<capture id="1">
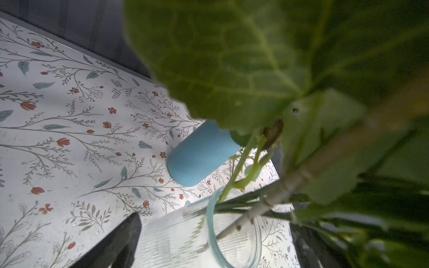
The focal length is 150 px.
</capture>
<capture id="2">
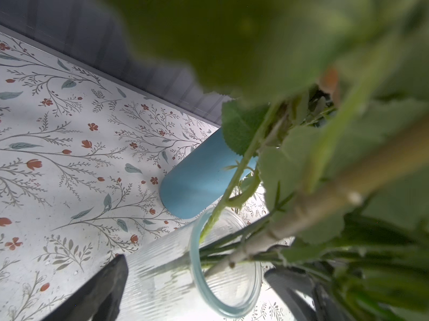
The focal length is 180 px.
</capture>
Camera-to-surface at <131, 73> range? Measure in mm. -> 471
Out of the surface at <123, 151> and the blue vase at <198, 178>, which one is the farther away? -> surface at <123, 151>
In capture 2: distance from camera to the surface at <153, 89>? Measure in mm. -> 522
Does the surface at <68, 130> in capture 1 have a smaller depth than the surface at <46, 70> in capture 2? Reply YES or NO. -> YES
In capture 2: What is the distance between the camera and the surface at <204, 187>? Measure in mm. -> 289
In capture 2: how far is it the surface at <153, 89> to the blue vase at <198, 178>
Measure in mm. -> 354
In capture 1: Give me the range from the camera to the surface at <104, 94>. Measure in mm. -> 341
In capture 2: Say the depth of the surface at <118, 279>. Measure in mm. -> 88
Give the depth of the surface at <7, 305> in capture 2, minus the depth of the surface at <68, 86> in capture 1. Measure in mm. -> -120
